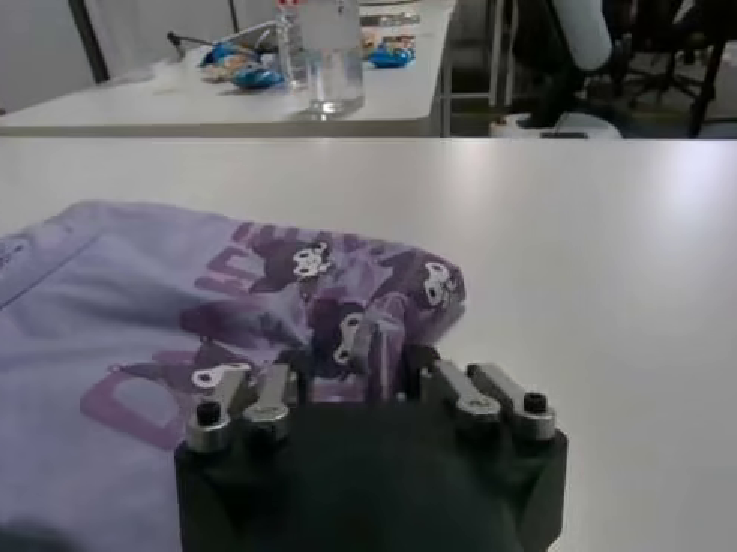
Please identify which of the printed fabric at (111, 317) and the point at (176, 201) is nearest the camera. The printed fabric at (111, 317).
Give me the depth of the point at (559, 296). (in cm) 26.5 cm.
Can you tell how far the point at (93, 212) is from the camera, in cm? 33.4 cm.
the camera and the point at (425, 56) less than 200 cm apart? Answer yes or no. Yes.
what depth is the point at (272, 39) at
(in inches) 43.2 in.
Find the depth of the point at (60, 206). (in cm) 40.9 cm.
